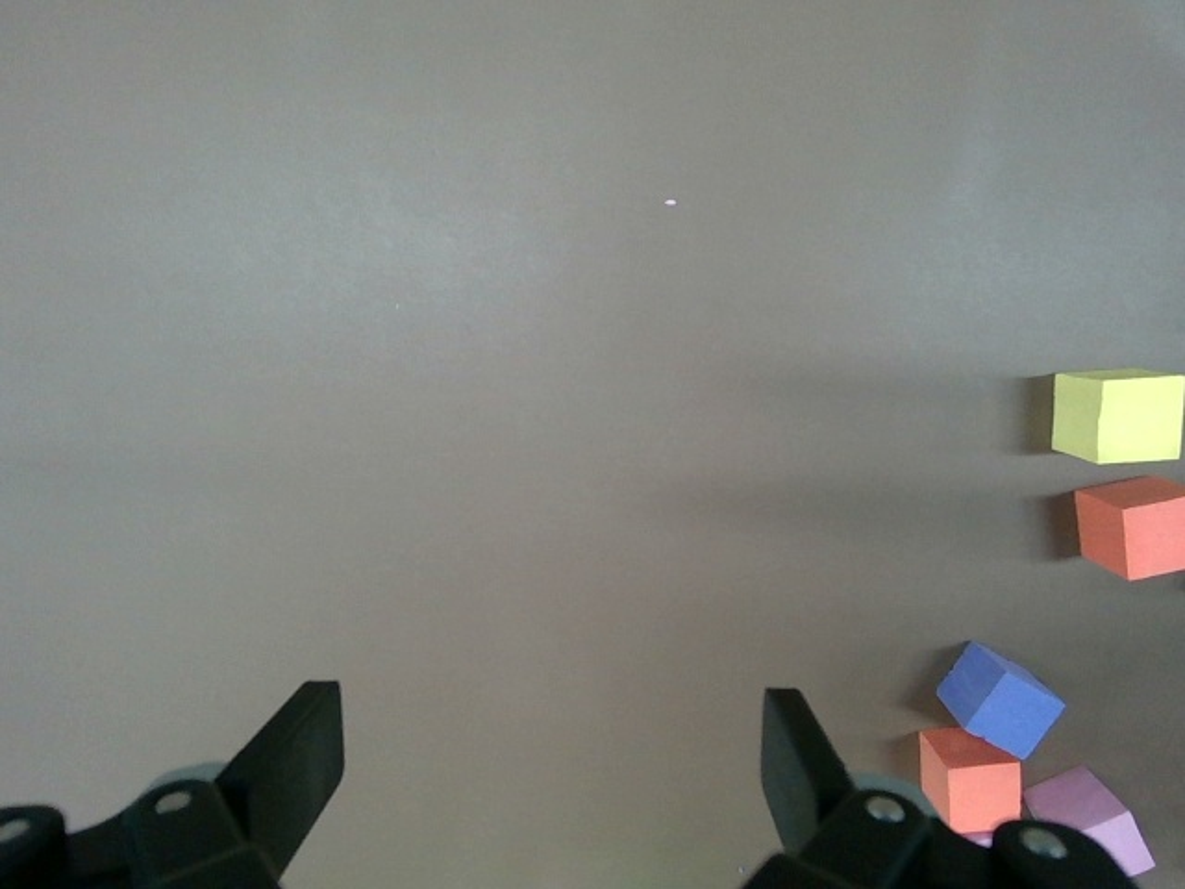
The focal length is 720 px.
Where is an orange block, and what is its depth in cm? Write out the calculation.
Pixel: (969, 776)
Edges: (921, 780), (1021, 780)
Span in pixels = 1021 - 921 = 100 px
True span: about 8.0 cm
Distance from the camera = focal length * true span / span in pixels = 720 * 8.0 / 100 = 57.6 cm
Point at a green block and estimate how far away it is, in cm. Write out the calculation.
Pixel: (1113, 415)
Edges: (1118, 369), (1118, 462)
Span in pixels = 462 - 369 = 93 px
True span: about 7.0 cm
Distance from the camera = focal length * true span / span in pixels = 720 * 7.0 / 93 = 54.2 cm
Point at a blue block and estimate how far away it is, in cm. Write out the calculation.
Pixel: (989, 693)
Edges: (976, 734), (1021, 669)
Span in pixels = sqrt((1021 - 976)^2 + (734 - 669)^2) = 79 px
True span: about 6.5 cm
Distance from the camera = focal length * true span / span in pixels = 720 * 6.5 / 79 = 59.2 cm
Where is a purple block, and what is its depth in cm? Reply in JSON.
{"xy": [1076, 801], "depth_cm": 62.3}
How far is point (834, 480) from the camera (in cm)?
60.4
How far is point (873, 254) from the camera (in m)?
0.57
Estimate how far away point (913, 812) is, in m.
0.11
